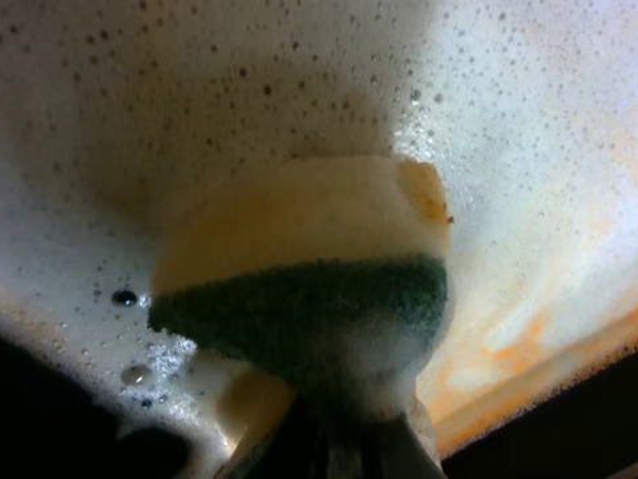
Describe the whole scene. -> A gripper at the bottom of the view holds a sponge with a pale yellow layer and a dark green layer. The sponge is against a surface covered in white, bubbly foam, with orange showing through along the right side. The lower corners of the view are very dark.
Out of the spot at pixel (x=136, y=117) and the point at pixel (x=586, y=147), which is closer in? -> The spot at pixel (x=136, y=117).
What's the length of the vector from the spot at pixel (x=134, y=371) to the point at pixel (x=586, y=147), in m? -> 0.121m.
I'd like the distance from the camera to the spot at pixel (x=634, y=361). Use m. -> 0.148m.
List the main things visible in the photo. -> Sponge, soapy foam, gripper, orange-edged surface
